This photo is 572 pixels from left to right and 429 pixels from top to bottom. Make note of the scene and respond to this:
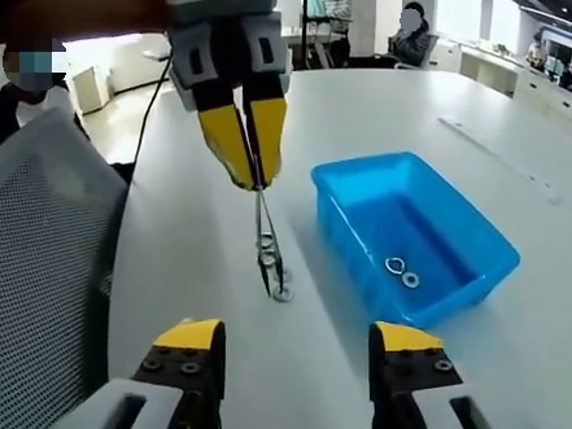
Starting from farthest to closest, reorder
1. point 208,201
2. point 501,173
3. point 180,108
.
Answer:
point 180,108, point 501,173, point 208,201

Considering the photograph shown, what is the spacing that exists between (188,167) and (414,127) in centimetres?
39.0

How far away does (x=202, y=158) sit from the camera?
376 mm

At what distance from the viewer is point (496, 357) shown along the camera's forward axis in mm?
144

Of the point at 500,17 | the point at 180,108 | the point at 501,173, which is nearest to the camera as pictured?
the point at 501,173

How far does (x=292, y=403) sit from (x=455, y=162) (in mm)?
381

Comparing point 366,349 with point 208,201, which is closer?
point 366,349

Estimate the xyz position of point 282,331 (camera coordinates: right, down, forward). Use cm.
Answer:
(-0.4, 8.5, 18.7)

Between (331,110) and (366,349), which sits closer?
(366,349)

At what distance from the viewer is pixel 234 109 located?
0.453 feet

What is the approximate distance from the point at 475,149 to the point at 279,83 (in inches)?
16.12

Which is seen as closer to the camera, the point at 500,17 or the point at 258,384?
the point at 258,384

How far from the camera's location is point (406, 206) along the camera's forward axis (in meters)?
0.277

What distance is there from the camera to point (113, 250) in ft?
0.903

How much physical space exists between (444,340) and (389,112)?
1.503ft

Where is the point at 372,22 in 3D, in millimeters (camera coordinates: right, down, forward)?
(1374, -3107, 3481)

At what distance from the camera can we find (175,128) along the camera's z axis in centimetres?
46.8

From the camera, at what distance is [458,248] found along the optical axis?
217 millimetres

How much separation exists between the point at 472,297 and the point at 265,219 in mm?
201

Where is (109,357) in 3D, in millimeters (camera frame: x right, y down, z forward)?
(-140, 114, 162)

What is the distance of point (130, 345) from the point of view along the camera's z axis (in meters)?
0.172

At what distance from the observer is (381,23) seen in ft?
11.202

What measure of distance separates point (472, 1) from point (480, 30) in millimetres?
624
